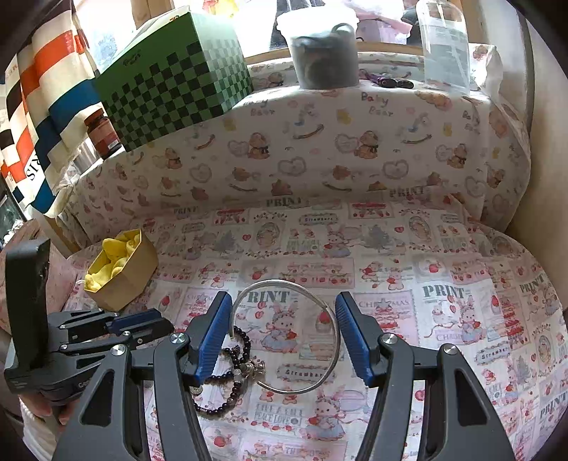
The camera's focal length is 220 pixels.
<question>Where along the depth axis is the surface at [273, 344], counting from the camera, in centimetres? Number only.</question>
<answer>16.4</answer>
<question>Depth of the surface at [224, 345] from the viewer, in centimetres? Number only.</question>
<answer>17.2</answer>
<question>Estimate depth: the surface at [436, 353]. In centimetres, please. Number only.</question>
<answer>6.2</answer>
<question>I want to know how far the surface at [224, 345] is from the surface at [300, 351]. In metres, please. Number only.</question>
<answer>0.068</answer>
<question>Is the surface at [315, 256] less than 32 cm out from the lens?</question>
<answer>yes</answer>
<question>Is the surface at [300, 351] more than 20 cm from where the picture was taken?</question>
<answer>no</answer>
